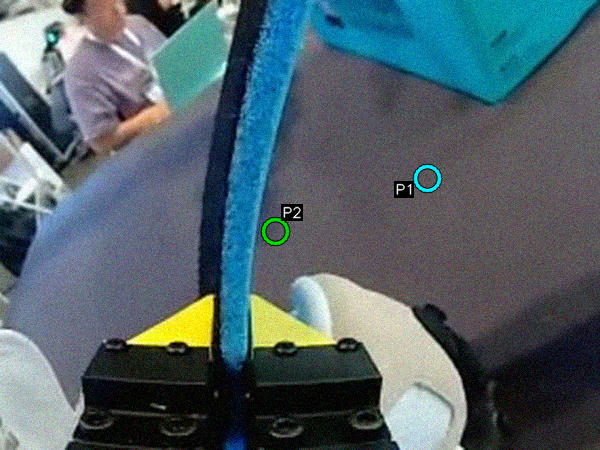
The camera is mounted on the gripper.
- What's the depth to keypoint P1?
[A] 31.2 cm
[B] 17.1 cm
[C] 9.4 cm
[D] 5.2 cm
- [A] 31.2 cm
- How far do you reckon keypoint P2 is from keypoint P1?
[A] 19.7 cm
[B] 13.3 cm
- [B] 13.3 cm
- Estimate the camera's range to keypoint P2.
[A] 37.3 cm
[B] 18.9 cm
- [A] 37.3 cm
